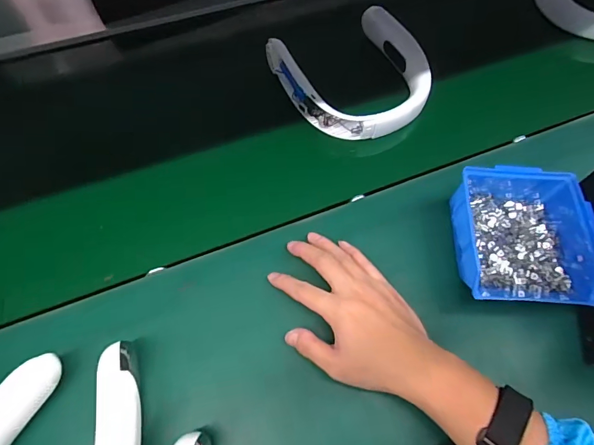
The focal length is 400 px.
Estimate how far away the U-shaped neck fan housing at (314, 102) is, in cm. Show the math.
Endpoints: (289, 98), (426, 55)
True size: about 20.2 cm
Apparent size = sqrt((426 - 289)^2 + (98 - 55)^2) = 144 px
Depth = focal length * true size / apparent size = 400 * 20.2 / 144 = 56.1 cm
